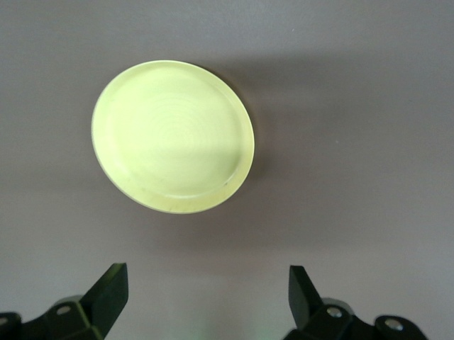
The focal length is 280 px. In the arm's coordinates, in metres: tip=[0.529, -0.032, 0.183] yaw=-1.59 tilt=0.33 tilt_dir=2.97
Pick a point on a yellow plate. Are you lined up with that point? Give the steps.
Yellow plate: at (172, 134)
Going straight down, the gripper lands at: (225, 154)
Offset right in the image ≈ -0.062 m
Offset up in the image ≈ 0.024 m
Image right, in the arm's axes = (cos(yaw), sin(yaw)) = (cos(-1.59), sin(-1.59)) = (-0.019, -1.000)
Image up, in the arm's axes = (-sin(yaw), cos(yaw)) = (1.000, -0.019)
Move = offset right × image right + offset up × image up = -0.062 × (-0.019, -1.000) + 0.024 × (1.000, -0.019) = (0.025, 0.062) m
Target = tip + move = (0.529, -0.032) + (0.025, 0.062) = (0.554, 0.030) m
Distance to move = √(0.025² + 0.062²) = 0.067 m
Lined up (within 0.02 m)? 0.067 ≥ 0.02, so no
